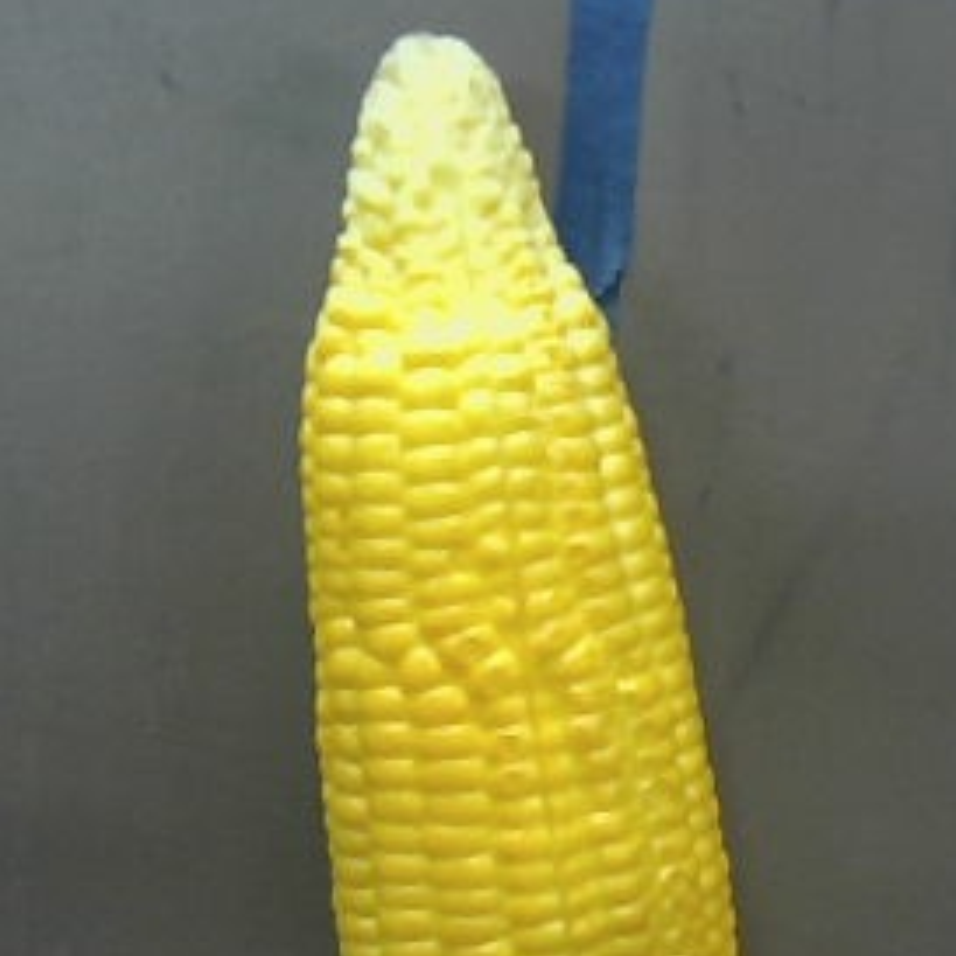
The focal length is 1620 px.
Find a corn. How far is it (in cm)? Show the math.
Pixel: (534, 908)
Endpoints: (319, 727), (692, 687)
Apparent span = √((692 − 319)² + (727 − 687)²) = 375 px
Actual span ≈ 4.6 cm
Distance = focal length × actual span / apparent span = 1620 × 4.6 / 375 = 19.9 cm
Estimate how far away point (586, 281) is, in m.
0.22
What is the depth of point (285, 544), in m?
0.23
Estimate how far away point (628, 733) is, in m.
0.19
